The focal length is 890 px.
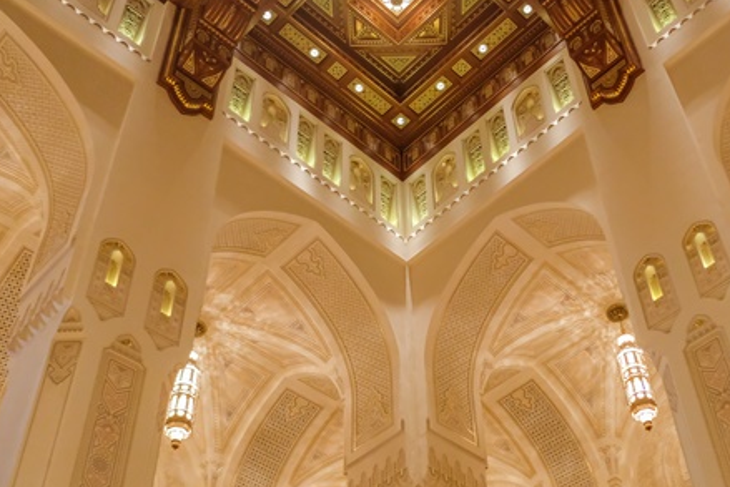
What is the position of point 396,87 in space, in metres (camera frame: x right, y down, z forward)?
(0.37, -1.80, 10.43)

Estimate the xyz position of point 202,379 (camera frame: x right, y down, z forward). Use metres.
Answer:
(-1.84, 1.54, 10.03)

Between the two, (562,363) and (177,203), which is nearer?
(177,203)

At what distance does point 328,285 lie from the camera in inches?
345

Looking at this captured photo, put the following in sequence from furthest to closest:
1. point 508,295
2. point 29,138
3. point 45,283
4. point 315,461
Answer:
point 315,461 > point 508,295 > point 29,138 > point 45,283

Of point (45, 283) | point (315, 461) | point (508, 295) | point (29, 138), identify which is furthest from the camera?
point (315, 461)

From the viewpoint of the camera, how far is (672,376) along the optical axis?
572 cm

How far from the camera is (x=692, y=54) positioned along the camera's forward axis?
7.39m

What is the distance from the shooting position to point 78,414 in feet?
17.1

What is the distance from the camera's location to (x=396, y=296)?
883 cm

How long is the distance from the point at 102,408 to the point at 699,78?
5218 mm

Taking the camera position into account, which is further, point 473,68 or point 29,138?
point 473,68

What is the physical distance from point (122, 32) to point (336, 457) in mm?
5557

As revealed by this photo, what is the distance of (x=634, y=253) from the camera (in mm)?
6551

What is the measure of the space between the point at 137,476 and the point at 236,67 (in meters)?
5.05

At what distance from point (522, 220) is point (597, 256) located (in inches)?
39.6

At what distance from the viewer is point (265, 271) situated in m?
8.87

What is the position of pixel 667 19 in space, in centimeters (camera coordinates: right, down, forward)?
(270, -200, 797)

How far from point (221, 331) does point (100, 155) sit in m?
3.35

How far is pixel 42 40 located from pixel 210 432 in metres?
4.79

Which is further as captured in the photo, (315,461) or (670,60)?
(315,461)

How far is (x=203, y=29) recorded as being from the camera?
8.23 metres

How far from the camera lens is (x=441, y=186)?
970 centimetres
